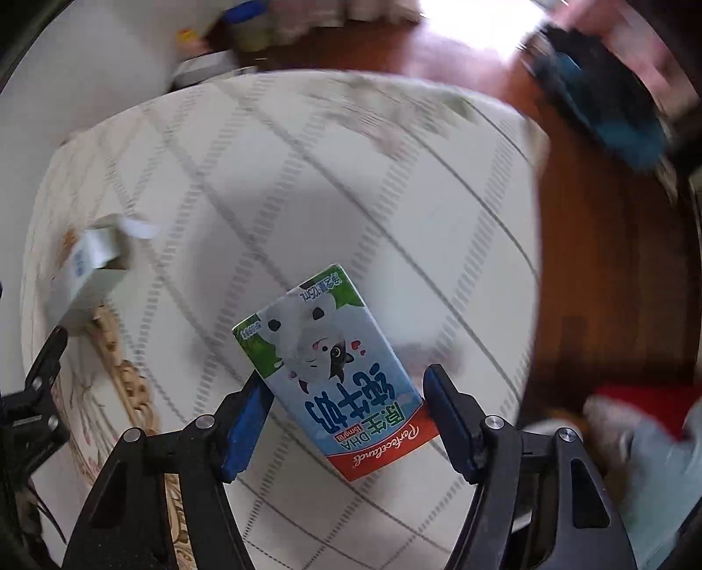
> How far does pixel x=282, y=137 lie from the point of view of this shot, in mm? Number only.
148
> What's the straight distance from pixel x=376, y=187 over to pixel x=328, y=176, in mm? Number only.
29
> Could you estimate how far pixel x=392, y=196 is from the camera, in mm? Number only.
146
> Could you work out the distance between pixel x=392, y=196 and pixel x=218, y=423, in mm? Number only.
140
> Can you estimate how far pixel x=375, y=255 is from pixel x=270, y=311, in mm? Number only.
72
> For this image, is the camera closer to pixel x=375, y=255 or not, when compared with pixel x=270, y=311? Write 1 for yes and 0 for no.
0
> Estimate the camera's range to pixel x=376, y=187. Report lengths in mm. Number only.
146
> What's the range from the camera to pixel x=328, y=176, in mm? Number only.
147
